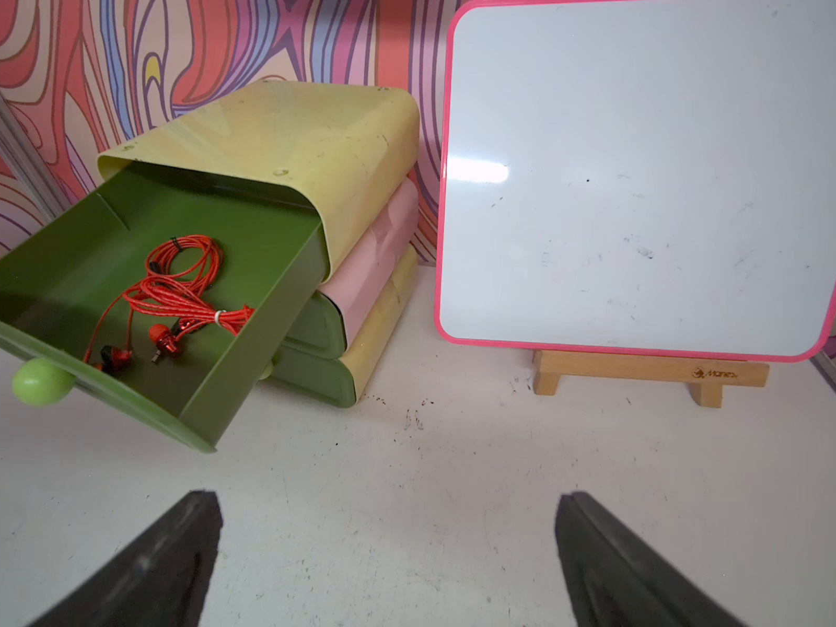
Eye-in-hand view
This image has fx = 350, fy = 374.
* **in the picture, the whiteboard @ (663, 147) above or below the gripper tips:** above
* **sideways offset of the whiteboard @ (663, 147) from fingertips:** 22.9 centimeters to the right
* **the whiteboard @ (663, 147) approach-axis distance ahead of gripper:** 26.8 centimeters
